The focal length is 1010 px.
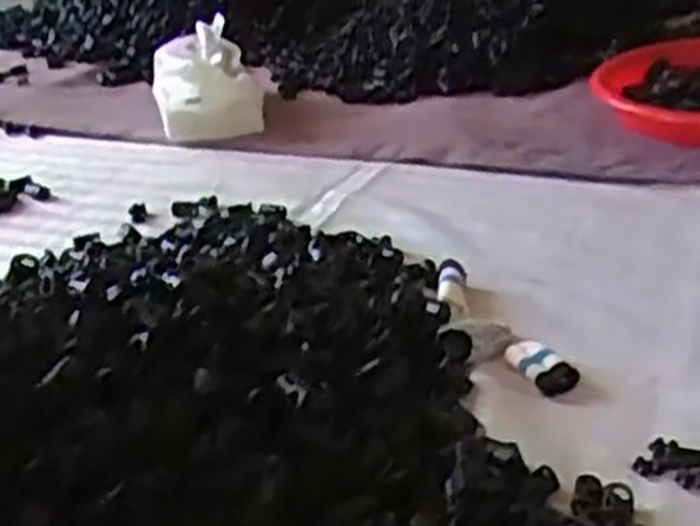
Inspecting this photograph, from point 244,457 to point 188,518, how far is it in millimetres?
33

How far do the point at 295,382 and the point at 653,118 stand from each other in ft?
1.24

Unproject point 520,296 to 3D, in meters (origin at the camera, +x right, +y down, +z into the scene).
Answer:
(0.101, 0.020, 0.594)

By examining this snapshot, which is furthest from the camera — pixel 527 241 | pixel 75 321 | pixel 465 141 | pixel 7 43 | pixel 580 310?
pixel 7 43

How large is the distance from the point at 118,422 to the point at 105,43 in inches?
31.99

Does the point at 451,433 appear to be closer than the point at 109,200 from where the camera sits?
Yes

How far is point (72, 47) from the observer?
1.17 m

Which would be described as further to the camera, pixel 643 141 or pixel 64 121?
pixel 64 121

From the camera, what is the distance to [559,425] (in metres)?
0.48

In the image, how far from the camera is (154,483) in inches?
15.64

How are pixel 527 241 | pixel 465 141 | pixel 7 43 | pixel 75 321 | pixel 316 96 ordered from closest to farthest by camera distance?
pixel 75 321
pixel 527 241
pixel 465 141
pixel 316 96
pixel 7 43

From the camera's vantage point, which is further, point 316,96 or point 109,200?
point 316,96

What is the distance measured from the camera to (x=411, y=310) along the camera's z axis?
22.15 inches

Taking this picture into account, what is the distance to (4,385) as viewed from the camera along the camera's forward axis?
0.41m

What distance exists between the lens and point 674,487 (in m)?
0.43

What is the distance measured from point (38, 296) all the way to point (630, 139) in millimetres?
424

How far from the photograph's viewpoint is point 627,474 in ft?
1.45

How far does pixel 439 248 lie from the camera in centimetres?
66.1

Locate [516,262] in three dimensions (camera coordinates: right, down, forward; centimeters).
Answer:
(10.4, 0.0, 62.6)

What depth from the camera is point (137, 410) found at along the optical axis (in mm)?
417

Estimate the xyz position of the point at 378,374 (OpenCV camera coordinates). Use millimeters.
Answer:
(13, 52, 475)

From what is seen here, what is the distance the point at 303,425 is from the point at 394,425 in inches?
1.65

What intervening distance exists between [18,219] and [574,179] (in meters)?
0.41
